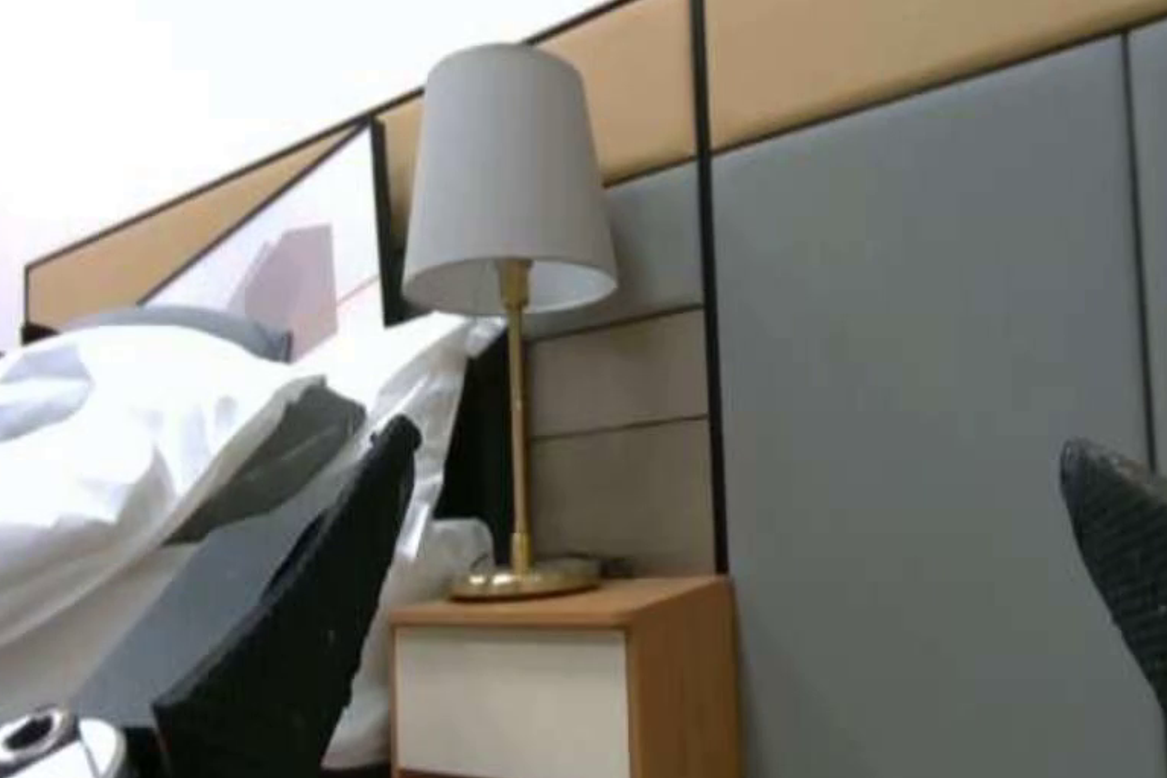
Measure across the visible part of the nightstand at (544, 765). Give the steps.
True size ≈ 48.9 cm
Edges: (393, 770), (739, 760)
Size in the image = √((739 − 393)² + (770 − 760)²) = 346 px
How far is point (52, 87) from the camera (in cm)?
202.3
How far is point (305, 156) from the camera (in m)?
1.56
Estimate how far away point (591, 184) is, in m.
1.05
